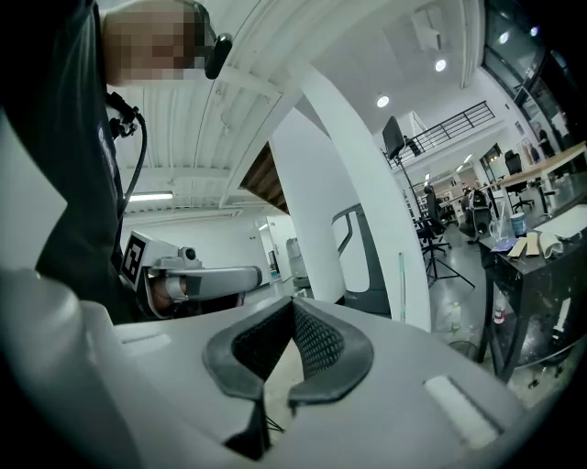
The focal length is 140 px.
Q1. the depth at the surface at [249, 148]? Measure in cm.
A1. 172.6 centimetres

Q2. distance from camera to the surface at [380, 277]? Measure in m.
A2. 1.004 metres

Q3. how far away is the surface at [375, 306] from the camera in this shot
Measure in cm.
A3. 102.5 centimetres

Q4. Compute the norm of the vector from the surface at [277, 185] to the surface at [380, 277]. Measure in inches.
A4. 94.4 inches

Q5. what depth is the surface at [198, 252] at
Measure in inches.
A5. 115.6 inches

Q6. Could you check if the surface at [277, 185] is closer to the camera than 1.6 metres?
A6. No

